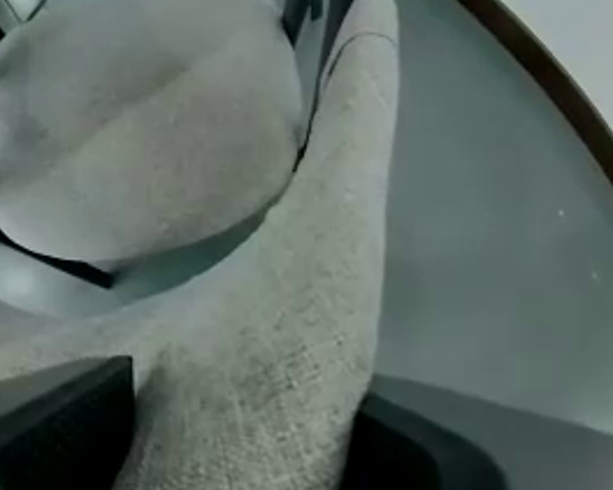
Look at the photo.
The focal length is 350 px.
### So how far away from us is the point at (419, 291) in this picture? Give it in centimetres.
It's 81.5 centimetres away.

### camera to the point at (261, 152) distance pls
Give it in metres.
It's about 0.335 metres away.

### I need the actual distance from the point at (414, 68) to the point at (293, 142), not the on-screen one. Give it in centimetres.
I'd say 69.8 centimetres.

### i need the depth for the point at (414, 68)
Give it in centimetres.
The camera is 87.6 centimetres from the point at (414, 68).

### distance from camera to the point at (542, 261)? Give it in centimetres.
Approximately 86.3 centimetres.

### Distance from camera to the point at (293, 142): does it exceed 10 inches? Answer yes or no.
Yes

